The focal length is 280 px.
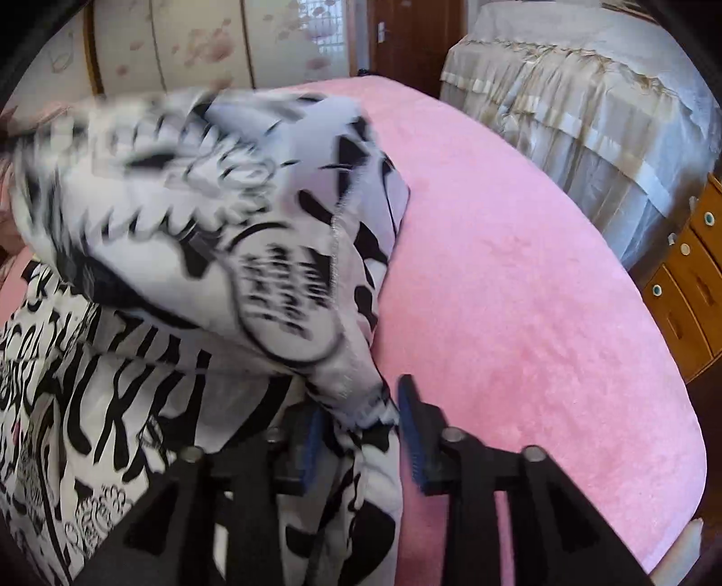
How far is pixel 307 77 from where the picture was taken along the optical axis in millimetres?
1385

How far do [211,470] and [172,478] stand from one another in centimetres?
1.3

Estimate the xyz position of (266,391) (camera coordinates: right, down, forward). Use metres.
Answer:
(-0.048, 0.041, 0.127)

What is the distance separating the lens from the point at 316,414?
9.1 centimetres

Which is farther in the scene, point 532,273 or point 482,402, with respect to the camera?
point 532,273

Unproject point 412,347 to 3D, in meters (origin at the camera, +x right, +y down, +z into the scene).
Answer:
(0.026, 0.020, 0.146)

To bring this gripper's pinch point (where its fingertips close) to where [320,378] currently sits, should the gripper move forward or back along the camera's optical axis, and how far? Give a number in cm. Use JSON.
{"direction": "back", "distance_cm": 4.7}

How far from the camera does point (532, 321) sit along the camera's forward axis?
0.153 metres

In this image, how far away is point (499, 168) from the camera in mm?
288

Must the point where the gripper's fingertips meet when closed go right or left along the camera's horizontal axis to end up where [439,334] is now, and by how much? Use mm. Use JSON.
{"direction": "right", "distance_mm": 42}

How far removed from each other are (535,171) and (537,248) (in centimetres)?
19.9

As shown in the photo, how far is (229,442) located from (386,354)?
9.4 cm

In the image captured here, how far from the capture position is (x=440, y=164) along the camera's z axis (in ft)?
0.929

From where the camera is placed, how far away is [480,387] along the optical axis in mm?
131

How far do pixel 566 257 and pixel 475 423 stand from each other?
0.570 feet

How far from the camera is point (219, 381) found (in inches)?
5.19

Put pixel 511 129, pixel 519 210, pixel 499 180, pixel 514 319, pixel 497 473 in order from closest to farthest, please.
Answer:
pixel 497 473
pixel 514 319
pixel 519 210
pixel 499 180
pixel 511 129

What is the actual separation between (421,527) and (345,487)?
0.135 feet

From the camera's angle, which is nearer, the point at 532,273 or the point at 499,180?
the point at 532,273

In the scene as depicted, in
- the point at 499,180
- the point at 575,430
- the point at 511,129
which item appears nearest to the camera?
the point at 575,430

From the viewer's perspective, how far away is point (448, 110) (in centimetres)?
46.3

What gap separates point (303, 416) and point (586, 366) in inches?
6.65

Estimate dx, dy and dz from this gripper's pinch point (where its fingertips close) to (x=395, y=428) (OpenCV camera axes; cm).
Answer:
(1.3, 1.4, -2.1)

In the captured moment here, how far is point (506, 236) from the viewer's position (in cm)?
20.2

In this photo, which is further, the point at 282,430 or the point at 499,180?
the point at 499,180

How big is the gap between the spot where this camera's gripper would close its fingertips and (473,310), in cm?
8.1

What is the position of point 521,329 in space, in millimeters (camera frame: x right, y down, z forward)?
(97, 12, 150)
